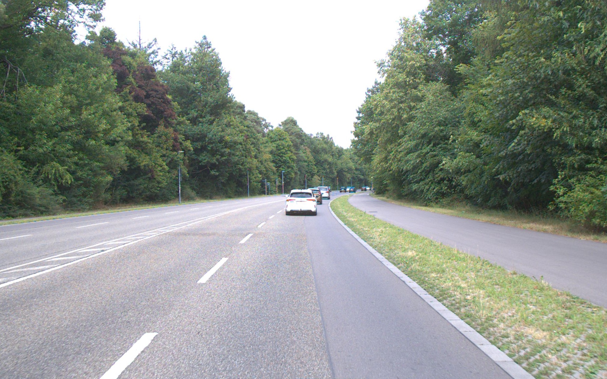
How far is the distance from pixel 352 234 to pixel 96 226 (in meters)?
10.1

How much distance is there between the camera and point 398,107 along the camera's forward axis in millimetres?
46901

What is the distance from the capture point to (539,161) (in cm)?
1843

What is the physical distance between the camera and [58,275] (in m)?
9.09

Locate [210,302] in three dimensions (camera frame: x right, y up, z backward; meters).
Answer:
(-1.23, -1.42, -6.93)

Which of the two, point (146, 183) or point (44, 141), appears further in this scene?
point (146, 183)

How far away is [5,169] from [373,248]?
21739mm

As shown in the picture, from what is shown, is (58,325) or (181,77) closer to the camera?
(58,325)

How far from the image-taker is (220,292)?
7.59 metres

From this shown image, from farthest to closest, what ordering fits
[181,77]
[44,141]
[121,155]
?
[181,77] > [121,155] > [44,141]

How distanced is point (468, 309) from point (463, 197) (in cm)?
2801

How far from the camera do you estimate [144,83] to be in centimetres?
5474

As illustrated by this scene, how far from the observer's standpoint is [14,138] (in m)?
31.2

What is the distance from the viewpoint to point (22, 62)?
34.8 m

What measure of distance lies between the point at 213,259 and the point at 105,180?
93.3 feet

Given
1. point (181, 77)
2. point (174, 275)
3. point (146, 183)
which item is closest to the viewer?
point (174, 275)

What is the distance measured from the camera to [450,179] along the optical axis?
38.8 m

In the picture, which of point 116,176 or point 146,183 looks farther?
point 146,183

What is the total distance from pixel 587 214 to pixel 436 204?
22288mm

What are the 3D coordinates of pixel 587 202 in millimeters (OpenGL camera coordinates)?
(7909, -337, -14532)

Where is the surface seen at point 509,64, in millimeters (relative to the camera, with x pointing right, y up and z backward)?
(7907, 4556, -19982)

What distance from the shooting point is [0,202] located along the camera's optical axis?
2666cm

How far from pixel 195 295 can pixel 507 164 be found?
16998 millimetres
